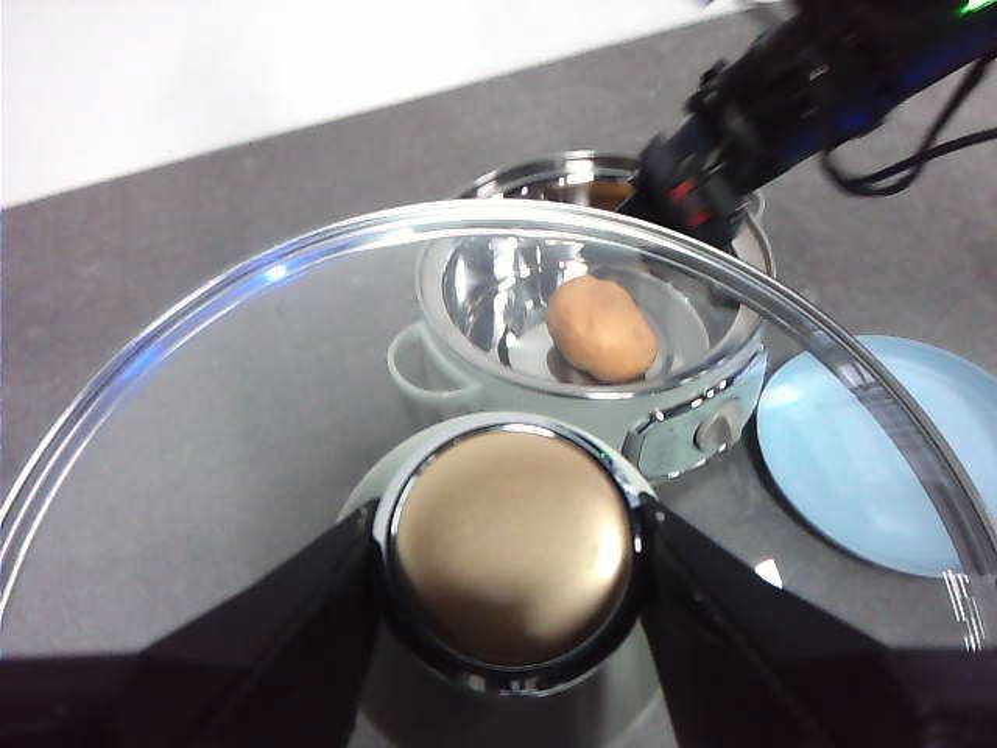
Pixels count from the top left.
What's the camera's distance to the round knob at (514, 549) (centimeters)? 10.4 cm
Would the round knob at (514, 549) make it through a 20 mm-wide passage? No
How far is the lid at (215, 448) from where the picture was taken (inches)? 21.9 in
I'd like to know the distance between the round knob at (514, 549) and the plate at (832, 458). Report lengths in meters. 0.474 m
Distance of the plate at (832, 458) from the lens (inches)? 20.3 in
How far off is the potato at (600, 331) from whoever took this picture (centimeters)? 47.9 cm
